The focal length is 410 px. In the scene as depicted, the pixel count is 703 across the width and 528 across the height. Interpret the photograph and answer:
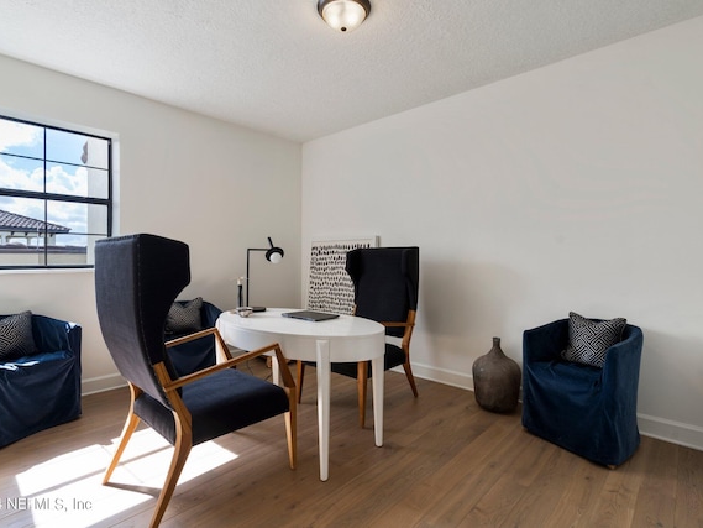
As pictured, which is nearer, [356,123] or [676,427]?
[676,427]

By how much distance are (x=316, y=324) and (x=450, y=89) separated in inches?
92.0

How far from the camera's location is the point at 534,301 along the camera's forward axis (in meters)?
3.18

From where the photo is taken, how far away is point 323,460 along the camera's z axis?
2.18 metres

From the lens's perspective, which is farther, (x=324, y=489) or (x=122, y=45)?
(x=122, y=45)

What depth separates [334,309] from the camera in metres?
4.51

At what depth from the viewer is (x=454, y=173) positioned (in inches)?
143

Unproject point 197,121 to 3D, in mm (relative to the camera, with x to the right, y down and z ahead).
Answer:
(-1512, -1392, 4061)

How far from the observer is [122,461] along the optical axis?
2369 mm

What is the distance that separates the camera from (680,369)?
2.59 m

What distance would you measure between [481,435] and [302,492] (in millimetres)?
1255

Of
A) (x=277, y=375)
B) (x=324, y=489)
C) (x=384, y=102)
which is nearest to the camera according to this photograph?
(x=324, y=489)

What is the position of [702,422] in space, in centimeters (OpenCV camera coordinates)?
(214, 96, 252)

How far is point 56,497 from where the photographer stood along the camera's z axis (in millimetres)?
2067

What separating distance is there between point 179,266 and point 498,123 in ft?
8.94

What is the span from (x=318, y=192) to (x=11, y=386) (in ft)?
10.7

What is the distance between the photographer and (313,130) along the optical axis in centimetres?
458

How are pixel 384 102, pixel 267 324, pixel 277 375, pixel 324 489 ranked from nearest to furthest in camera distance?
pixel 324 489
pixel 267 324
pixel 277 375
pixel 384 102

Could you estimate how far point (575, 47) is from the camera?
2.86 meters

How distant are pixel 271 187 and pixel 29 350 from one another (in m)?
2.71

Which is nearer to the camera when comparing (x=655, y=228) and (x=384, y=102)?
(x=655, y=228)

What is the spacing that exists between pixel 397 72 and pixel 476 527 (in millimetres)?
2994

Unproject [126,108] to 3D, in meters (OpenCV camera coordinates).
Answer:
(-1.94, -1.34, 3.58)
